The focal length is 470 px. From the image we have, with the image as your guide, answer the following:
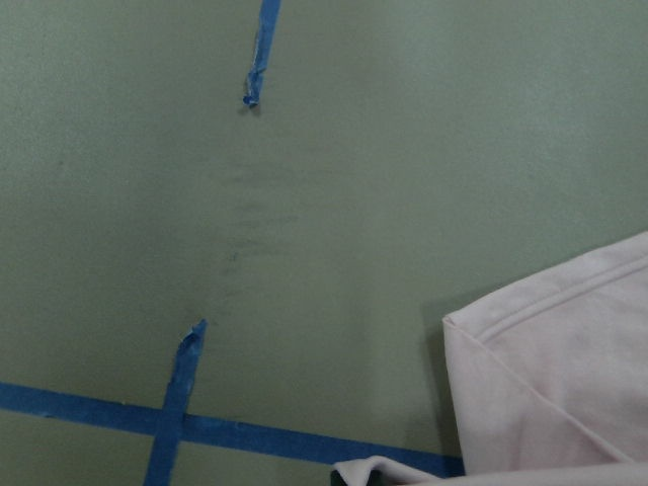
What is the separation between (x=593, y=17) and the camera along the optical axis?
10.10 inches

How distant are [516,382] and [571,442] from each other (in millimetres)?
30

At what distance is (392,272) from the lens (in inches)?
8.19

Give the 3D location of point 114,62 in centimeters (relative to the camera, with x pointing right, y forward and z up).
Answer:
(-10.8, 24.1, 9.4)

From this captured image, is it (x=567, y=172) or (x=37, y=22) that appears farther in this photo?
(x=37, y=22)

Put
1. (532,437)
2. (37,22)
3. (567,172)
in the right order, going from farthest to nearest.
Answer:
(37,22)
(567,172)
(532,437)

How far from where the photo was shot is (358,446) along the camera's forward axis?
185 millimetres

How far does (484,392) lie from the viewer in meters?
0.188

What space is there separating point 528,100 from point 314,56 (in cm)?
11.1

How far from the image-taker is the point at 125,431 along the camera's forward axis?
0.185m

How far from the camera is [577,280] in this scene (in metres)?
0.207

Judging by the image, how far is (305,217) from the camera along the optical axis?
216 mm

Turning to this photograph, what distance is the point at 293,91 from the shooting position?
0.779 feet

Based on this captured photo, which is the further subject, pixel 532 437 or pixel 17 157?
pixel 17 157

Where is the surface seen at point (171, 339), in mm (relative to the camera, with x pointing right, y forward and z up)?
(-64, 197, -39)

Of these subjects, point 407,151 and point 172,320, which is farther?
point 407,151

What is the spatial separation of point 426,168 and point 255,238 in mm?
87

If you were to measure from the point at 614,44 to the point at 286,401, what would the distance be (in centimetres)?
24.9

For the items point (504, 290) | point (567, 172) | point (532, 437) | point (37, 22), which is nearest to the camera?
point (532, 437)

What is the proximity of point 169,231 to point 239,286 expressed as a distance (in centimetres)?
4.1

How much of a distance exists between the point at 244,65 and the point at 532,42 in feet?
0.500

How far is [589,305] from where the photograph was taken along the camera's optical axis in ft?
0.669

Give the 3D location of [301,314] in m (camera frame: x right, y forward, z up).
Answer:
(-0.010, 0.201, -0.029)
